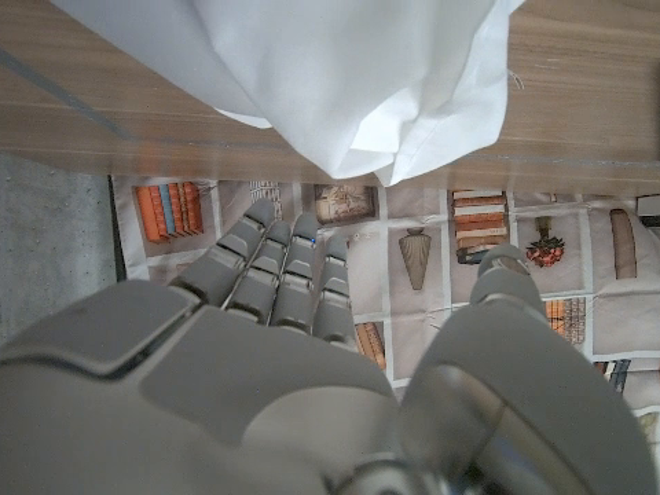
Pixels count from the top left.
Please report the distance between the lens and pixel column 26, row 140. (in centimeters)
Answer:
40.9 cm.
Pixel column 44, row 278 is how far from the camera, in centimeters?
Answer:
53.6 cm.
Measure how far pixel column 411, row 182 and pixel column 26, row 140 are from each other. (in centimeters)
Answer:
61.0 cm.
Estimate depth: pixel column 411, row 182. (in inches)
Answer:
24.9 in.
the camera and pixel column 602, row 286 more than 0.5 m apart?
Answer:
Yes.
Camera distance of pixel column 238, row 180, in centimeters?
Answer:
66.4 cm.
